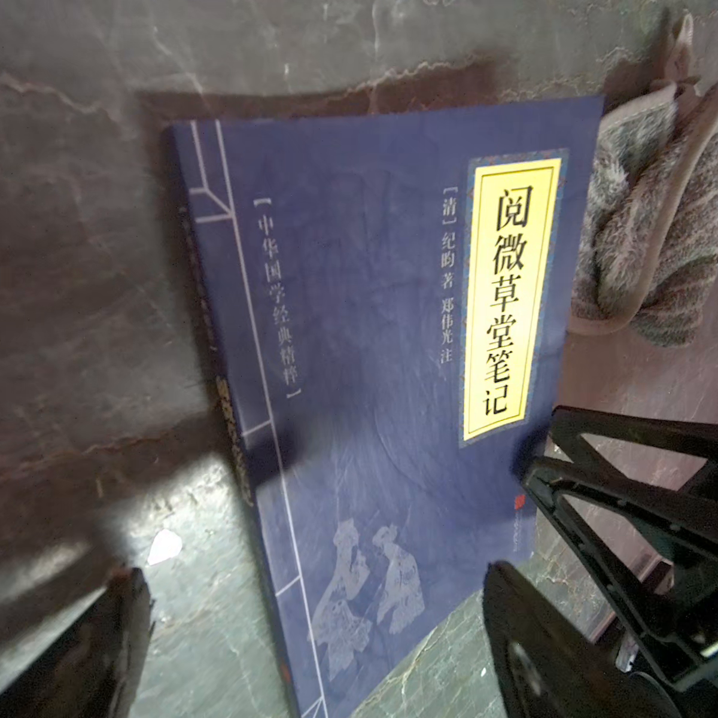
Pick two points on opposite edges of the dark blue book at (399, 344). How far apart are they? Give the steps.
Physical span: about 18.3 cm
Opposite edges: (386, 115), (418, 642)
Apparent span = sqrt((418 - 386)^2 + (642 - 115)^2) = 528 px
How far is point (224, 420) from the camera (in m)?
0.11
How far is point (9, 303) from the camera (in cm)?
8.1
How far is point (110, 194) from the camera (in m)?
0.09
